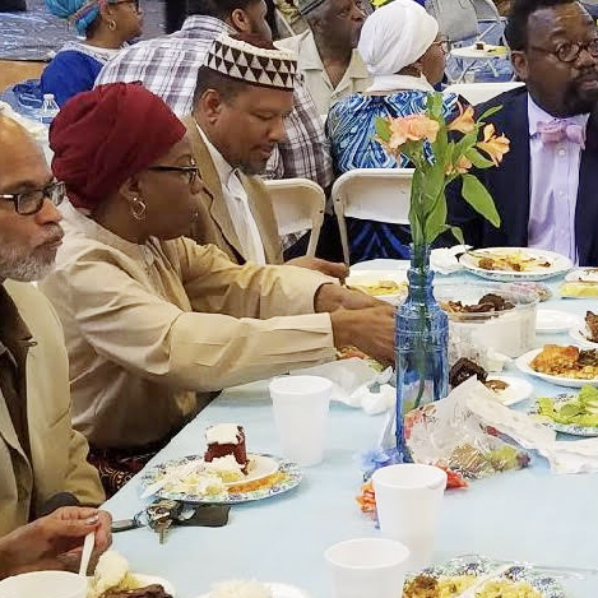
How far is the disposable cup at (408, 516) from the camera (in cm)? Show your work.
Edge pixels: (410, 463), (410, 569)
Real size ≈ 14.3 cm
Size in pixels = 569 - 463 = 106 px
Focal length ≈ 1460 px
Distance = focal length * real size / size in pixels = 1460 * 14.3 / 106 = 197.0 cm
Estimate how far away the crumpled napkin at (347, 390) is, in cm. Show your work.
Edge pixels: (296, 370), (391, 406)
Real size ≈ 19.6 cm
Size in pixels = sqrt((391 - 296)^2 + (406 - 370)^2) = 102 px
Distance = focal length * real size / size in pixels = 1460 * 19.6 / 102 = 280.5 cm
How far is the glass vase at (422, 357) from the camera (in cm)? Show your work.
Edge pixels: (412, 263), (410, 458)
Real size ≈ 32.6 cm
Size in pixels = sqrt((412 - 410)^2 + (458 - 263)^2) = 195 px
Distance = focal length * real size / size in pixels = 1460 * 32.6 / 195 = 244.1 cm
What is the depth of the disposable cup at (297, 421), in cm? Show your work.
Edge pixels: (302, 375), (302, 467)
Real size ≈ 15.2 cm
Size in pixels = 467 - 375 = 92 px
Distance = focal length * real size / size in pixels = 1460 * 15.2 / 92 = 241.2 cm
